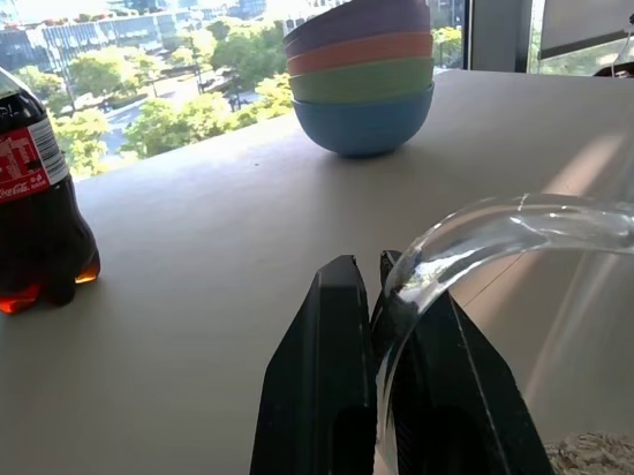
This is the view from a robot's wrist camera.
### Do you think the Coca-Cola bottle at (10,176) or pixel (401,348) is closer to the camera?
pixel (401,348)

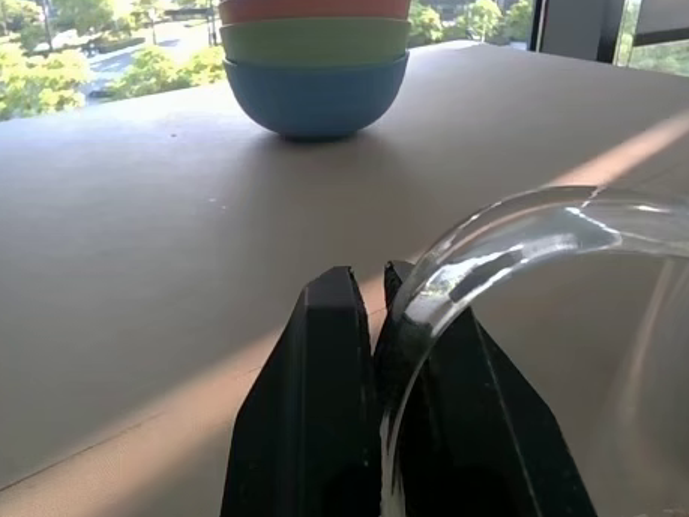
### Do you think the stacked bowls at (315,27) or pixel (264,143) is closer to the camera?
the stacked bowls at (315,27)

